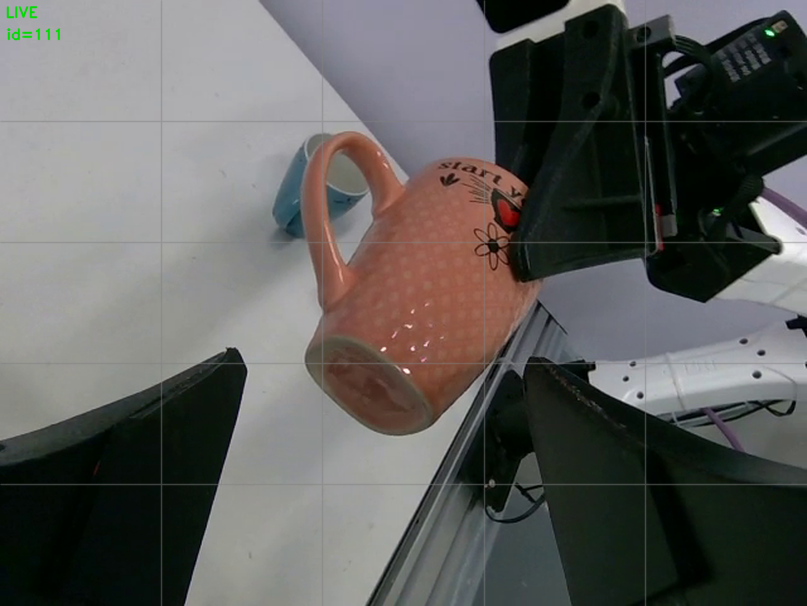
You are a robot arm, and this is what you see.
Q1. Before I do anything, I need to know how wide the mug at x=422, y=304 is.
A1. approx. 65 millimeters

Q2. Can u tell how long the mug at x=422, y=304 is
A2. approx. 91 millimeters

